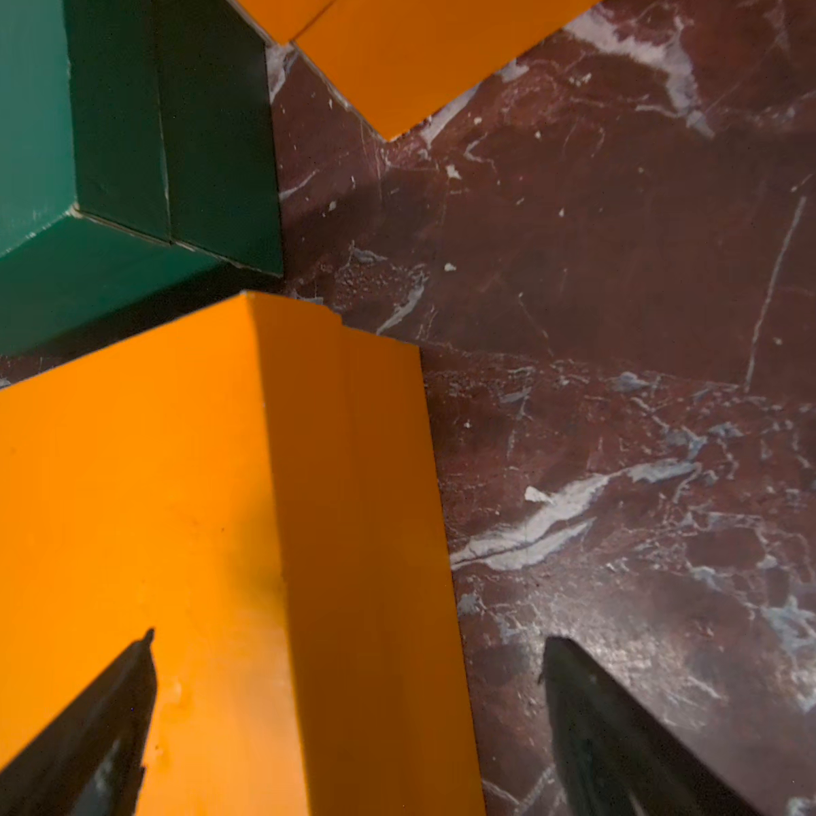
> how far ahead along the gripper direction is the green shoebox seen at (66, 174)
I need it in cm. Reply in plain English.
The approach depth from the fingertips to the green shoebox seen at (66, 174) is about 11.1 cm.
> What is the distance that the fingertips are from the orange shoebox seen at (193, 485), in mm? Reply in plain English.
The separation between the fingertips and the orange shoebox seen at (193, 485) measures 65 mm.
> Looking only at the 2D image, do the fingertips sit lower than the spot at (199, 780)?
No.
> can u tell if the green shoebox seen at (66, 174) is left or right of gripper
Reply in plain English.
Measured against the claw, the green shoebox seen at (66, 174) lies left.
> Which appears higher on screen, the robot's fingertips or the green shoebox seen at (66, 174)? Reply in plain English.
In the picture, the green shoebox seen at (66, 174) appears higher than the robot's fingertips.
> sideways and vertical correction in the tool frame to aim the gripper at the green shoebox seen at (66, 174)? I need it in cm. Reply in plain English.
Aligning the claw with the green shoebox seen at (66, 174) in the tool frame takes 9.9 cm to the left and 8.3 cm up.
